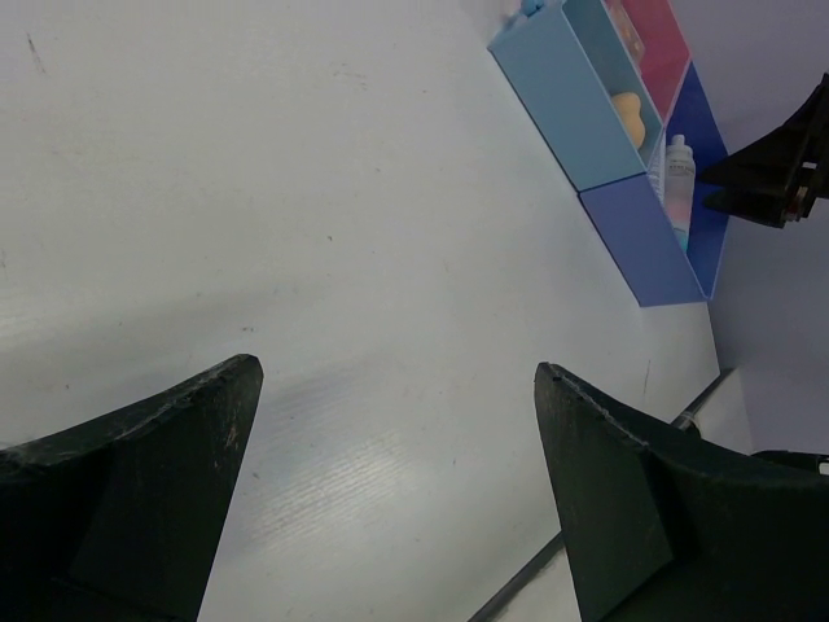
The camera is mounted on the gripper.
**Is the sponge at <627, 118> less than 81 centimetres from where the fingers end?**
Yes

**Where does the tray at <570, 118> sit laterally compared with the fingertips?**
14.1 centimetres right

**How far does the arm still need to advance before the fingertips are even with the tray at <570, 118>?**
34.0 centimetres

